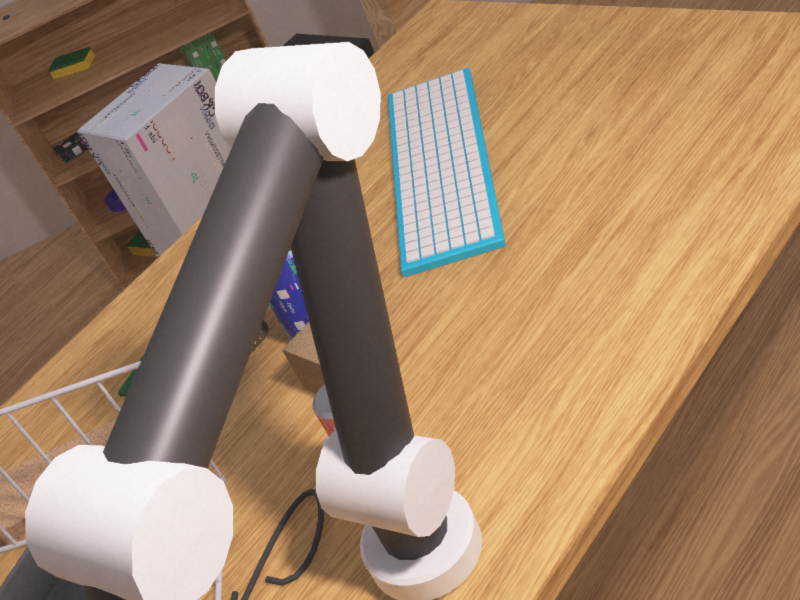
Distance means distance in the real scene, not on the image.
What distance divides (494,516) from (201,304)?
0.435 meters

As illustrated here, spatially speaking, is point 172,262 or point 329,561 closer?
point 329,561

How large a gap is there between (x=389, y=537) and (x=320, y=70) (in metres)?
0.417

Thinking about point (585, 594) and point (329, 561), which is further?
point (585, 594)

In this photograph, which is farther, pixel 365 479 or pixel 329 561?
pixel 329 561

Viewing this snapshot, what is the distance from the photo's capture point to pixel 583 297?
3.864 feet

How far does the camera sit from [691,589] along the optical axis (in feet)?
5.950

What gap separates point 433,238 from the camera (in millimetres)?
1326

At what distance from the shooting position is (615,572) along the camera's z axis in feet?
6.190

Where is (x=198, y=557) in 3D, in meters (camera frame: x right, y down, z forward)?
(-0.118, 0.151, 0.632)

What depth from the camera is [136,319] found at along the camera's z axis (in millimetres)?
1444

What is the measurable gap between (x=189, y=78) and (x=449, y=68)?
3.128 feet

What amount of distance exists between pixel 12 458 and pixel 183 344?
0.750 m

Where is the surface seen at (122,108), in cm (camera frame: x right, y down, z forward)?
(-62.6, -43.2, 242.7)

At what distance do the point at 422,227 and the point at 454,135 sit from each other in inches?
7.68

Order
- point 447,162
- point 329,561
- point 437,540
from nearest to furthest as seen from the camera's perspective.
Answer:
point 437,540 → point 329,561 → point 447,162

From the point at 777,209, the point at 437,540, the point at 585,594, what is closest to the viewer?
the point at 437,540

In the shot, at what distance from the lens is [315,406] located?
0.994 m

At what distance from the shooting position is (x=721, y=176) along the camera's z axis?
1248 millimetres

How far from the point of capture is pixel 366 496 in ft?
2.923

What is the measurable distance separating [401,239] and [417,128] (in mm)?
245

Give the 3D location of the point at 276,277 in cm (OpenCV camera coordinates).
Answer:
(-8.3, -1.5, 72.0)

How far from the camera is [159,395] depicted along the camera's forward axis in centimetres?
65.0
